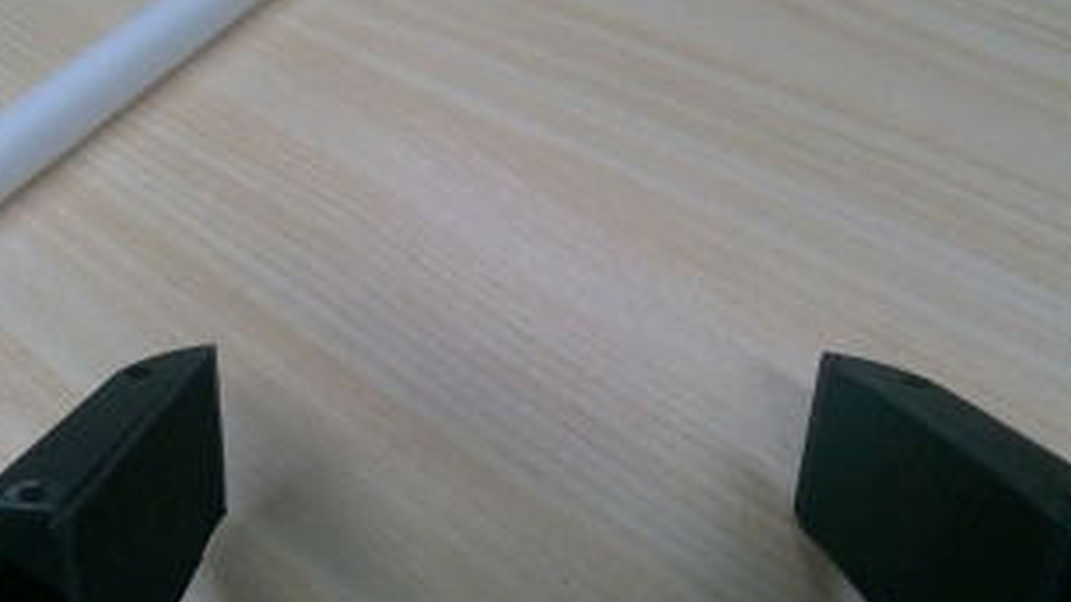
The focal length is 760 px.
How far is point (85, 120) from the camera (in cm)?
13.9
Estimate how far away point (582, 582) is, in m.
0.101
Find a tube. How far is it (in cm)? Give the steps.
Pixel: (71, 99)
Opposite edges: (59, 68), (102, 123)
Size in pixels = √((102 - 59)² + (123 - 68)²) = 70 px
True size ≈ 1.2 cm
Depth = focal length × true size / size in pixels = 760 × 1.2 / 70 = 13.0 cm
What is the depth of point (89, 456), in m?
0.065
